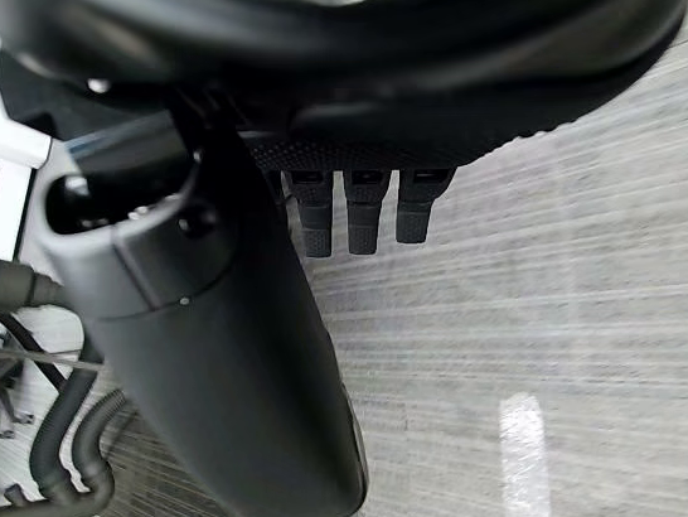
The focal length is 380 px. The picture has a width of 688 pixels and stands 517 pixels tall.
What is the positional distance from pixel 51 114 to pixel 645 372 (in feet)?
2.043

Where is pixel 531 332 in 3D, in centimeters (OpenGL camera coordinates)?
(28.4, -11.3, -57.4)

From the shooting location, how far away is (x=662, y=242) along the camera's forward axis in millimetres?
496

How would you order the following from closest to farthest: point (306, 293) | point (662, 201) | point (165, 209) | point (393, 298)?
1. point (165, 209)
2. point (306, 293)
3. point (662, 201)
4. point (393, 298)

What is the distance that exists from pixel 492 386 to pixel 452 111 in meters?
0.620

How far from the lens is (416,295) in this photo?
715mm

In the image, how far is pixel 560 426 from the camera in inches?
20.65

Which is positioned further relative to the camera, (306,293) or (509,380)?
(509,380)

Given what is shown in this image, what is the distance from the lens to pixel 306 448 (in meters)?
0.071

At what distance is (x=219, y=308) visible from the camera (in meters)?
0.056

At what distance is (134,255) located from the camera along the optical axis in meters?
0.049

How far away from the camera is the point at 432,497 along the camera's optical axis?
2.016 ft

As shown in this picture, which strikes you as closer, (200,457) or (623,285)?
(200,457)

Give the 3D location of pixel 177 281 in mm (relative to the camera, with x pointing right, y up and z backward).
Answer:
(-23, -3, -52)

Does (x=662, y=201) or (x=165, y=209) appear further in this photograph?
(x=662, y=201)

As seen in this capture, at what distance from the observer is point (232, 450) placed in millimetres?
64

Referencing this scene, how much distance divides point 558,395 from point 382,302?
0.341 metres

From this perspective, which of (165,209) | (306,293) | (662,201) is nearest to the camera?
(165,209)

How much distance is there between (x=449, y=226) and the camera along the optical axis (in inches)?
27.64

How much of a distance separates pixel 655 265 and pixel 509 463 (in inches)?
13.44

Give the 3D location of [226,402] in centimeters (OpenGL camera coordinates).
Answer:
(-1.9, -2.3, -6.0)

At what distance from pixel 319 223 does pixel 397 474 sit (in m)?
0.664

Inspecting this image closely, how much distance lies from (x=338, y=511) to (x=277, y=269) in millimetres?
58
